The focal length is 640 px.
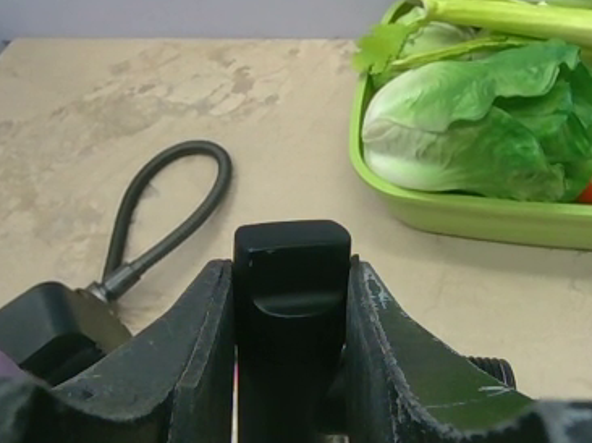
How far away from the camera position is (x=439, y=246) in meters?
0.535

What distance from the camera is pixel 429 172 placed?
1.488ft

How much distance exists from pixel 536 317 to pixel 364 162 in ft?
0.576

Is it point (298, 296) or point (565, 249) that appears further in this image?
point (565, 249)

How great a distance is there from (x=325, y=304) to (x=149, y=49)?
742 millimetres

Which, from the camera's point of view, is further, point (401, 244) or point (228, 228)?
point (228, 228)

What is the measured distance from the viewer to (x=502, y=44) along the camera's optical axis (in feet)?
1.544

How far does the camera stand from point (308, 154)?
2.079 feet

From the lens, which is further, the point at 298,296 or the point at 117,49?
the point at 117,49

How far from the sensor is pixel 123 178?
0.673m

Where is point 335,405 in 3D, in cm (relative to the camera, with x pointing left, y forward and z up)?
(-0.9, 14.2, -4.1)

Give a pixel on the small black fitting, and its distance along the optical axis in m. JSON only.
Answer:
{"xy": [290, 351], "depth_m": 0.134}

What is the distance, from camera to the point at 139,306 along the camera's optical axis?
1.864 feet

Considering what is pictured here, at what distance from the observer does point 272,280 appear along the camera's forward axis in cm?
13.3

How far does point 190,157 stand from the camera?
66.9cm

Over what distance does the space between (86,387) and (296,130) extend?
1.940 feet

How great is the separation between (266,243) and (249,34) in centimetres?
68.3

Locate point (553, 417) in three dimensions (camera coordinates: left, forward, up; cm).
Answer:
(-1.4, 3.4, -1.1)
